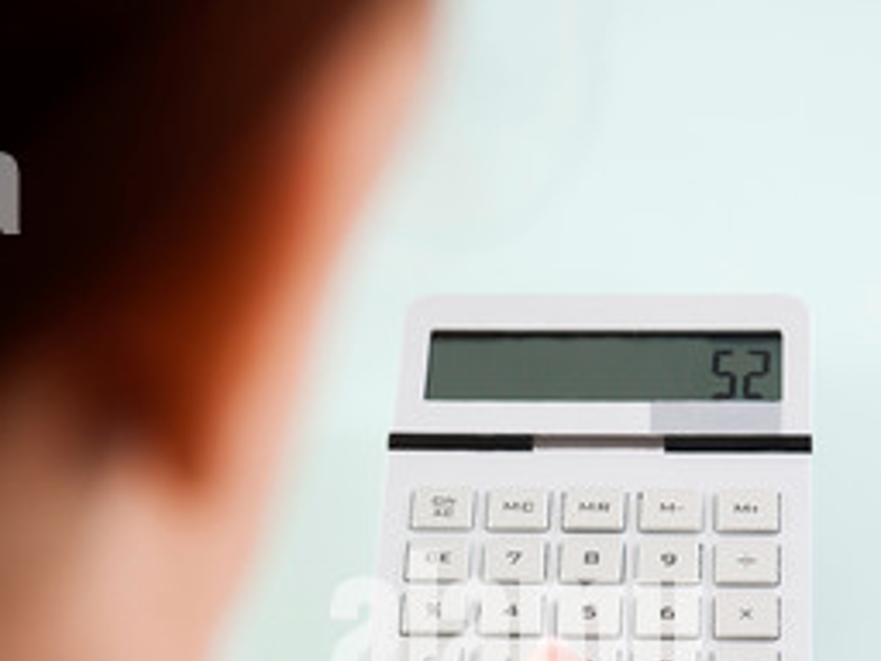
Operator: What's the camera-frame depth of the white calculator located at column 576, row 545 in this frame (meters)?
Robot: 0.641 meters.
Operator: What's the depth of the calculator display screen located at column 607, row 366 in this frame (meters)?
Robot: 0.669 meters.
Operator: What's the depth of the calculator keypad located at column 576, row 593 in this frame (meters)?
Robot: 0.634 meters.
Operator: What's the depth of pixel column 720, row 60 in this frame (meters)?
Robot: 0.780 meters.
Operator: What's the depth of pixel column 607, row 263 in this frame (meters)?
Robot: 0.730 meters.
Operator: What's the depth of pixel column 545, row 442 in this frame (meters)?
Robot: 0.660 meters.
